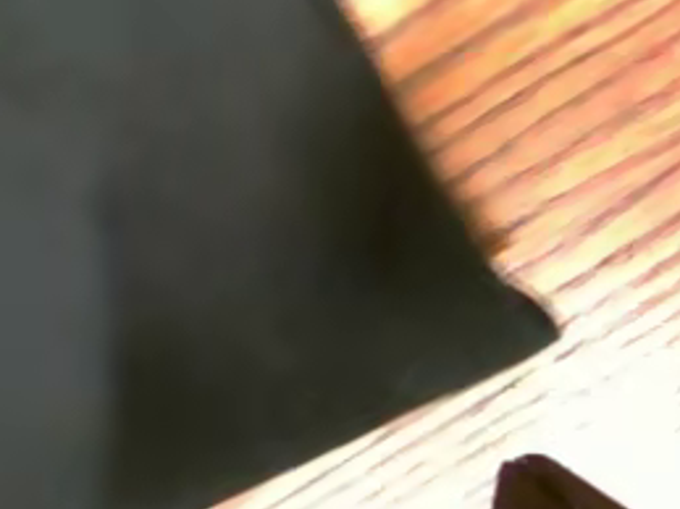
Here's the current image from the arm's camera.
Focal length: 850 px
pixel (665,389) distance from lens - 16.3 cm
est. distance pixel (332,258) to pixel (237,449) - 4.3 cm
pixel (237,449) z-depth - 16.6 cm
estimated 3D distance, pixel (195,300) to pixel (479,221) - 5.3 cm
pixel (195,300) z distance from camera - 15.7 cm
3D dist pixel (101,108) to pixel (665,389) - 11.2 cm
pixel (101,108) camera depth - 14.6 cm
